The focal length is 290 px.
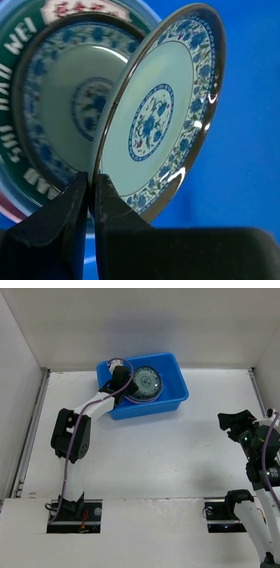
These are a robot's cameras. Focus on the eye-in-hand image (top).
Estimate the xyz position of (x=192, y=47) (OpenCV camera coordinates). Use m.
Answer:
(0.032, -0.057, 0.184)

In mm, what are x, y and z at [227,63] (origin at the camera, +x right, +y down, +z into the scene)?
(90, -79, 310)

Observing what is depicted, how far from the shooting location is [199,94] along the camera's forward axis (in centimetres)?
22.0

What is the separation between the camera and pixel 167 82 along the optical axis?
18.2cm

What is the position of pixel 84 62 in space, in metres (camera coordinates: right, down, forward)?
(-0.042, -0.057, 0.210)

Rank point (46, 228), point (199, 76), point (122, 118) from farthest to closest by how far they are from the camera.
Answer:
point (199, 76), point (122, 118), point (46, 228)

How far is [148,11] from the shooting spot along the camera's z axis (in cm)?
23.9

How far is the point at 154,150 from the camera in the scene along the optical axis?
19.9cm

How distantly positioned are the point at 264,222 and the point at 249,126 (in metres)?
0.096

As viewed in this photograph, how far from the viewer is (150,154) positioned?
0.197m

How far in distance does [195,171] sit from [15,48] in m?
0.231

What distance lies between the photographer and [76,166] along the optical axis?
0.658 ft

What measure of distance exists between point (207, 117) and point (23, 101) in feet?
0.459

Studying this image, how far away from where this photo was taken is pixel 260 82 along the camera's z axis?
0.965 ft

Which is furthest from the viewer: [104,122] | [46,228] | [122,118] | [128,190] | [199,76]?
[199,76]

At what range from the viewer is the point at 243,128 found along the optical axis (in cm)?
30.3

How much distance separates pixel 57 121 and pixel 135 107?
2.62 inches

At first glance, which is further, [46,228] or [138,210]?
[138,210]

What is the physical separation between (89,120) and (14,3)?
92 millimetres

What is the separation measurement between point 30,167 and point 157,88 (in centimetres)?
9.6

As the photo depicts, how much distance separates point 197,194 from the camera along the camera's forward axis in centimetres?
32.8

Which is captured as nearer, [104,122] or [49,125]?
[104,122]

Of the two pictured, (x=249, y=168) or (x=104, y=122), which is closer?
(x=104, y=122)
